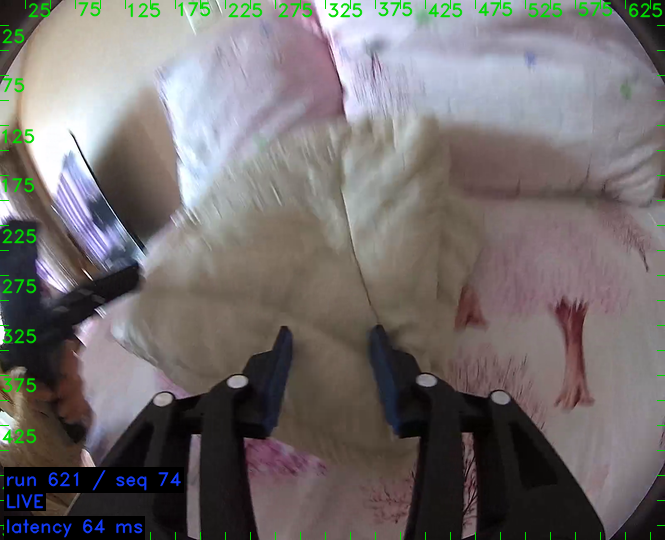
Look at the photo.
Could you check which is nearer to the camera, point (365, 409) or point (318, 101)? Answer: point (365, 409)
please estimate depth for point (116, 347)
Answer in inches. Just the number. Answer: 12.1
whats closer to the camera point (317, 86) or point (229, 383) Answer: point (229, 383)
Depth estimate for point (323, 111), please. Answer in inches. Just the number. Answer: 13.1
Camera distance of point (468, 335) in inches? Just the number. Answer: 6.2
